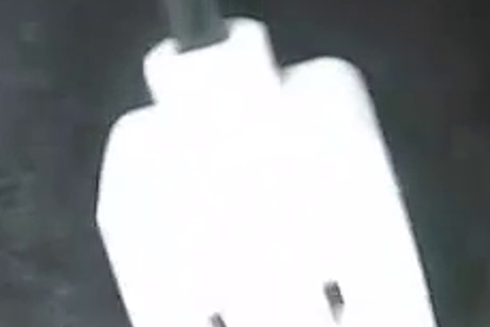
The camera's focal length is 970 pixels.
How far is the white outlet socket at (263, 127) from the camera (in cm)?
9.4
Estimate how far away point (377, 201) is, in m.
0.093
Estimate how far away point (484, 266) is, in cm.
11.7
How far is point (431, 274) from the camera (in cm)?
11.8
